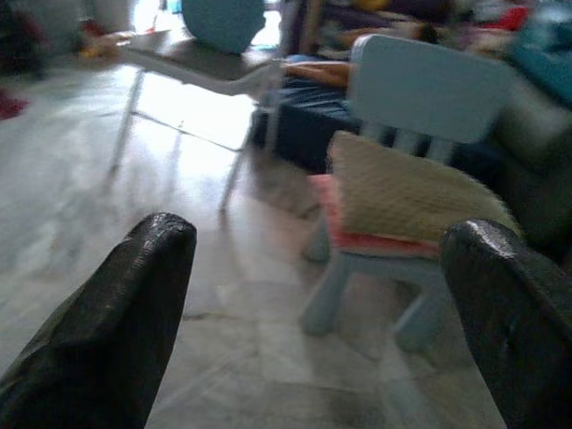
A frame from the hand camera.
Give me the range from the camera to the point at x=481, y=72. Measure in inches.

About 32.0 inches

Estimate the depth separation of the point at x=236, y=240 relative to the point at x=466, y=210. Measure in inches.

About 13.3 inches

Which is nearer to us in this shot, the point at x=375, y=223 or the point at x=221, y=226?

The point at x=375, y=223

